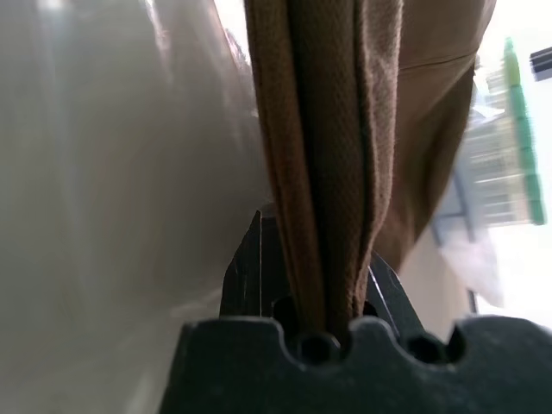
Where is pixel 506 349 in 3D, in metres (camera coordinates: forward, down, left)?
(0.052, 0.022, -0.036)

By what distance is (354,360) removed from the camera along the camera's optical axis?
0.179ft

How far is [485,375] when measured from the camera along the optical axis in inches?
1.93

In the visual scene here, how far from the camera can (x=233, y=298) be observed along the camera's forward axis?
0.066m

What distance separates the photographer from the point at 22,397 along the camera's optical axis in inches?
3.04

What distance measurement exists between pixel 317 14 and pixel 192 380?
60mm

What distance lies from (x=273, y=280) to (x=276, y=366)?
0.018 meters

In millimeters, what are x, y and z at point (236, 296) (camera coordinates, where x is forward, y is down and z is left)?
(66, 17, 7)

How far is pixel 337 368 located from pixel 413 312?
20mm

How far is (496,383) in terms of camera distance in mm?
48

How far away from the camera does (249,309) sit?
6.3 centimetres

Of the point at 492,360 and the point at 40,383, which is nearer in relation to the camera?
the point at 492,360

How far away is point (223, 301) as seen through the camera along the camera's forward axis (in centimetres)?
6.6

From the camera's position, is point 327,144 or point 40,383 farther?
point 40,383

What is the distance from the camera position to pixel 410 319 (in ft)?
0.209

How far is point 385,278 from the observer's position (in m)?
0.072

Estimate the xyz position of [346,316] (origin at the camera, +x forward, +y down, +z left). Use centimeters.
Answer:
(6.3, 2.0, -1.4)
